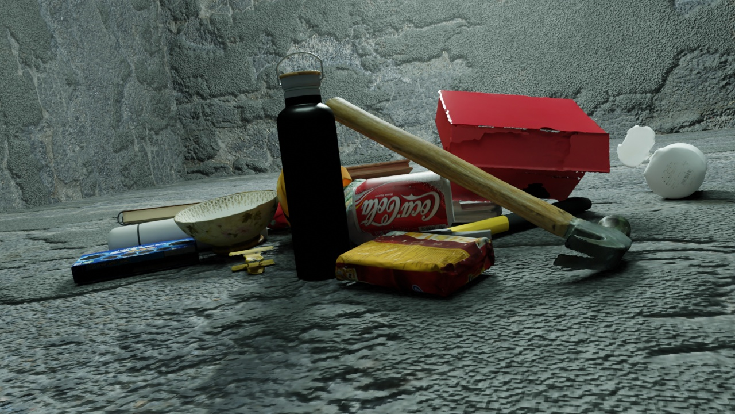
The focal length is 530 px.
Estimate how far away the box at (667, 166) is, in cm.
81.4
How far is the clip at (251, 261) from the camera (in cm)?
61.8
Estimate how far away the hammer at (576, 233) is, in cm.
52.4
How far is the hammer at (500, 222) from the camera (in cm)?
66.7
